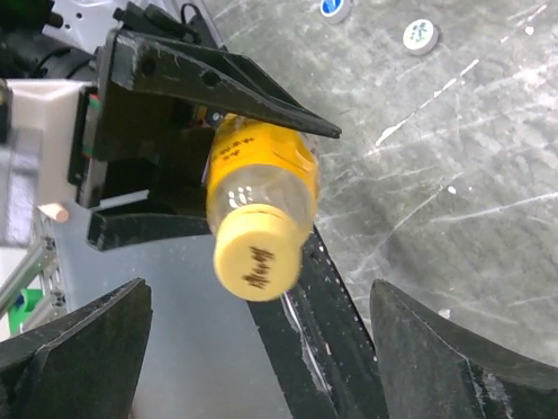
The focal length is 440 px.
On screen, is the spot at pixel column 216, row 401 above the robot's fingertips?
no
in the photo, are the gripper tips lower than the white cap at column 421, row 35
yes
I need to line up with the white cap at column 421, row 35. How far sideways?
13.8 cm to the right
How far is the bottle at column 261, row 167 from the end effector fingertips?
5.8 cm
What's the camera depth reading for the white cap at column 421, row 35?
41.1 cm
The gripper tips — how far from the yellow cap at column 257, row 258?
1.0 cm
